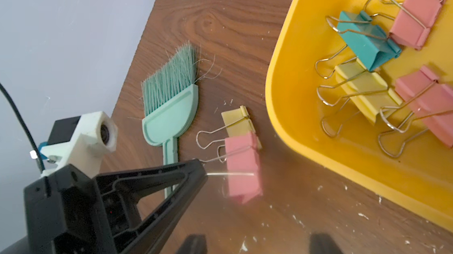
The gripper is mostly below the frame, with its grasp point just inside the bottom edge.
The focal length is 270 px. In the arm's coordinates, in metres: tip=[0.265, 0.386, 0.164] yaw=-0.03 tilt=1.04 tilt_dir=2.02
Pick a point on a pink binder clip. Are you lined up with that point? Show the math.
Pink binder clip: at (243, 167)
Spot straight below the gripper: (369, 237)
Error right in the image ≈ -0.101 m
Error up in the image ≈ 0.055 m
Image right, in the arm's axes = (cos(yaw), sin(yaw)) = (cos(-0.03), sin(-0.03)) = (1.000, -0.030)
Image up, in the arm's axes = (-sin(yaw), cos(yaw)) = (0.030, 1.000)
Move = error right * image right + error up * image up = -0.101 * (1.000, -0.030) + 0.055 * (0.030, 1.000) = (-0.099, 0.058) m
Target = tip + move = (0.265, 0.386) + (-0.099, 0.058) = (0.166, 0.444) m
Length of the move = sqrt((-0.099)^2 + 0.058^2) = 0.115 m
Lined up (within 0.02 m)? 0.115 >= 0.02, so no
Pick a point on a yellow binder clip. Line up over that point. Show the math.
Yellow binder clip: at (236, 118)
Spot straight below the gripper: (369, 237)
Error right in the image ≈ -0.116 m
Error up in the image ≈ 0.108 m
Image right, in the arm's axes = (cos(yaw), sin(yaw)) = (cos(-0.03), sin(-0.03)) = (1.000, -0.030)
Image up, in the arm's axes = (-sin(yaw), cos(yaw)) = (0.030, 1.000)
Move = error right * image right + error up * image up = -0.116 * (1.000, -0.030) + 0.108 * (0.030, 1.000) = (-0.113, 0.111) m
Target = tip + move = (0.265, 0.386) + (-0.113, 0.111) = (0.152, 0.497) m
Length of the move = sqrt((-0.113)^2 + 0.111^2) = 0.158 m
Already lined up (within 0.02 m)? 0.158 >= 0.02, so no
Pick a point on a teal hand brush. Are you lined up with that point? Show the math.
Teal hand brush: at (170, 103)
Spot straight below the gripper: (369, 237)
Error right in the image ≈ -0.245 m
Error up in the image ≈ 0.156 m
Image right, in the arm's axes = (cos(yaw), sin(yaw)) = (cos(-0.03), sin(-0.03)) = (1.000, -0.030)
Image up, in the arm's axes = (-sin(yaw), cos(yaw)) = (0.030, 1.000)
Move = error right * image right + error up * image up = -0.245 * (1.000, -0.030) + 0.156 * (0.030, 1.000) = (-0.240, 0.163) m
Target = tip + move = (0.265, 0.386) + (-0.240, 0.163) = (0.025, 0.549) m
Length of the move = sqrt((-0.240)^2 + 0.163^2) = 0.290 m
Lined up (within 0.02 m)? 0.290 >= 0.02, so no
